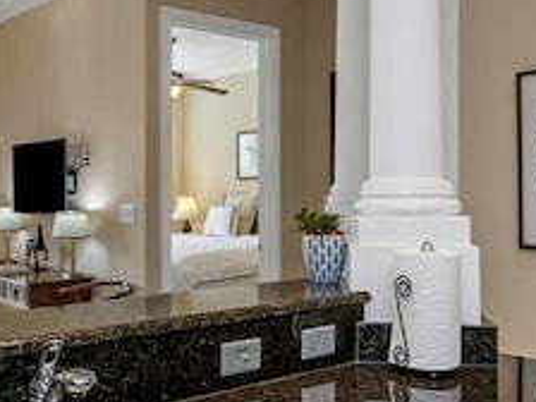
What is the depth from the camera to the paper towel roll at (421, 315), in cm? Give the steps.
Edges: (428, 242), (425, 373)
Actual span across the line of sight ≈ 32.9 cm
Apparent span = √((428 - 425)² + (373 - 242)²) = 131 px
Focal length ≈ 710 px
Depth = focal length · actual span / apparent span = 710 · 32.9 / 131 = 178.3 cm
